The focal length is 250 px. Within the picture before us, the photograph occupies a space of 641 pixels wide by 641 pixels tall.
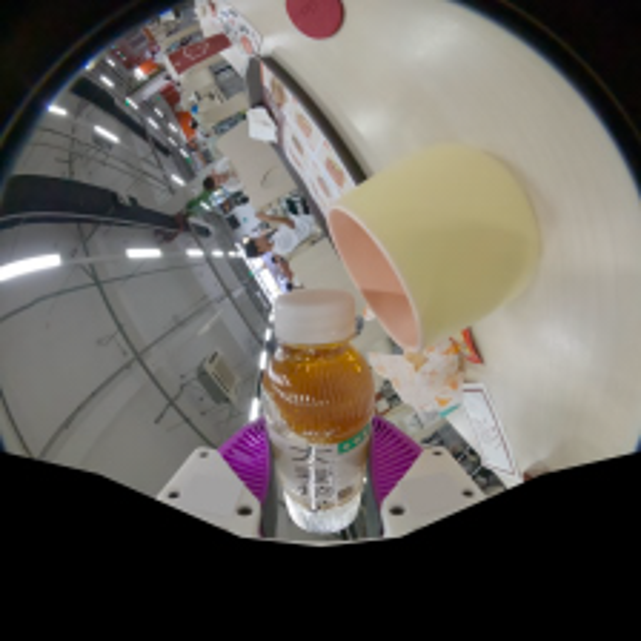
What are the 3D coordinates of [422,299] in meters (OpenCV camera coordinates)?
(0.035, -0.007, 0.083)

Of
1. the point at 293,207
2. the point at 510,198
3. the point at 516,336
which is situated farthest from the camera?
the point at 293,207

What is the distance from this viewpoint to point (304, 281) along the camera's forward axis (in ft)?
2.38

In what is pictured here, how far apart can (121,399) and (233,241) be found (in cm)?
606.1

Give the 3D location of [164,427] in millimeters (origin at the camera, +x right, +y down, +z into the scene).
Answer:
(-2568, 1776, 3214)

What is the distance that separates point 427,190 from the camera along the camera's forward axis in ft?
0.26

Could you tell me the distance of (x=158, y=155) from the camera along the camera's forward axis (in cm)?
521.8

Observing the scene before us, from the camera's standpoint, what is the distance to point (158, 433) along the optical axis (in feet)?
9.89

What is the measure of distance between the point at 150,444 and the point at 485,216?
165.02 inches

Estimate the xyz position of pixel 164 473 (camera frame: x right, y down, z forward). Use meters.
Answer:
(-2.371, 2.335, 2.640)

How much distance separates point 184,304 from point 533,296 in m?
6.34

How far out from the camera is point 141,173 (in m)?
4.65

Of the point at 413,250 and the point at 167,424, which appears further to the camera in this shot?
the point at 167,424

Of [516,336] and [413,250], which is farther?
[516,336]

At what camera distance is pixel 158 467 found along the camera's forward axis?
2.61m

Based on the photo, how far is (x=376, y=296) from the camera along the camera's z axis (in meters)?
0.15

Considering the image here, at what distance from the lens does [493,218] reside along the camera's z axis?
7.5 centimetres

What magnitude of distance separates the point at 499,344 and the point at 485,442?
0.22 metres

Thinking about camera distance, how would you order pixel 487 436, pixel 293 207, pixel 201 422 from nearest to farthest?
pixel 487 436 → pixel 293 207 → pixel 201 422

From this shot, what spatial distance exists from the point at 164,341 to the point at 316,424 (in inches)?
200.62

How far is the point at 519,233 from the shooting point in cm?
7.6

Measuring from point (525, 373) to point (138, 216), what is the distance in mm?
5966

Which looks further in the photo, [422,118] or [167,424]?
[167,424]
